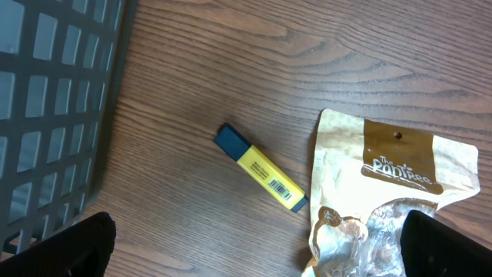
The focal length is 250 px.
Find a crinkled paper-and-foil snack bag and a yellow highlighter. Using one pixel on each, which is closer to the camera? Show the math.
Crinkled paper-and-foil snack bag: at (392, 170), depth ≈ 22.4 cm
Yellow highlighter: at (234, 145), depth ≈ 25.1 cm
Depths: 22.4 < 25.1
Closer: crinkled paper-and-foil snack bag
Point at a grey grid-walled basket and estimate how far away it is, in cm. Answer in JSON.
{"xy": [64, 35], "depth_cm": 15.6}
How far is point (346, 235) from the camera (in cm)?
24.9
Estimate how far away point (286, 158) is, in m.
0.266
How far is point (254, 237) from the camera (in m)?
0.281
